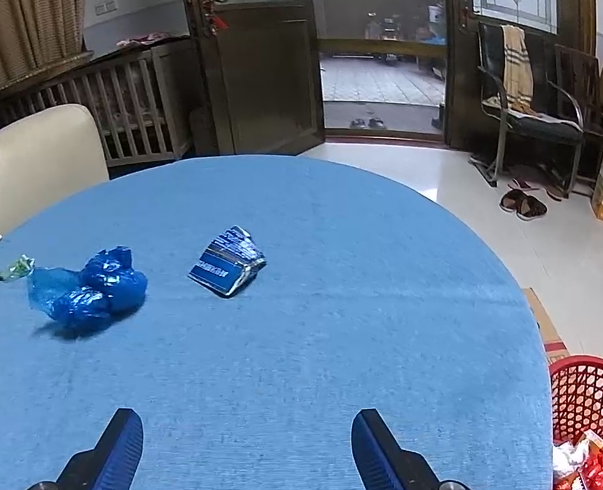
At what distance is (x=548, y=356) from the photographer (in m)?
0.519

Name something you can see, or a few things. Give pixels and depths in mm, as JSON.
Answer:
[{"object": "blue tablecloth", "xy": [275, 388], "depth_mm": 298}, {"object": "crumpled blue plastic bag", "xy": [90, 293], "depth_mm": 343}, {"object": "crushed blue wrapper", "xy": [227, 267], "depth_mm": 407}]

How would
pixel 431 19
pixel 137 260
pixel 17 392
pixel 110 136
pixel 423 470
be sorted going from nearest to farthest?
pixel 423 470
pixel 17 392
pixel 137 260
pixel 110 136
pixel 431 19

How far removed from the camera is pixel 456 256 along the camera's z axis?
17.66 inches

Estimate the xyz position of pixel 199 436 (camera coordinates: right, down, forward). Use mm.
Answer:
(-76, 145, 259)

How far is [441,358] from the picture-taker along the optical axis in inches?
12.55

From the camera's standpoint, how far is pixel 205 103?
1792mm

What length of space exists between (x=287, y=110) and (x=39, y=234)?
6.182 feet

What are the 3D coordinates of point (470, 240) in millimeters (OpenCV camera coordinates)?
(224, -13, 479)

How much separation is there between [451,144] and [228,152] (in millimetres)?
1570

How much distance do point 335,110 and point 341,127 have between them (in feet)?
0.794

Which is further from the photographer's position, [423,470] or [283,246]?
[283,246]

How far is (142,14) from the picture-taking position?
84.73 inches

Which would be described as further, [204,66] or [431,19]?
[431,19]

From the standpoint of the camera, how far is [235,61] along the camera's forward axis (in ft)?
5.875

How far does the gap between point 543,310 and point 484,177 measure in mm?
1737

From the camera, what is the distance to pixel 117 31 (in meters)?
2.209

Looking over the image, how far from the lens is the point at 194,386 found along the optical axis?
0.984 ft
